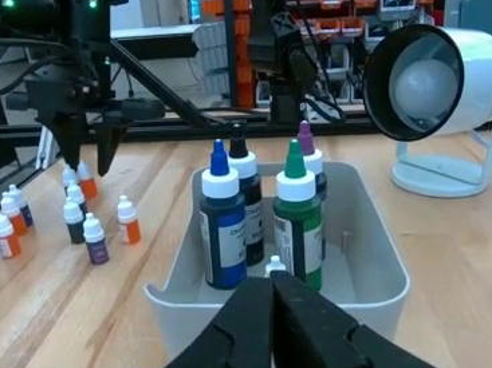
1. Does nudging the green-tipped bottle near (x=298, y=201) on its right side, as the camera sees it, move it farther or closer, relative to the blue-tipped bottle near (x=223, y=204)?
closer
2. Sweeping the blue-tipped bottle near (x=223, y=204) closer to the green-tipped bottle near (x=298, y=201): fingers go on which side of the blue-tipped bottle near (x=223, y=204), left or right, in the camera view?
left
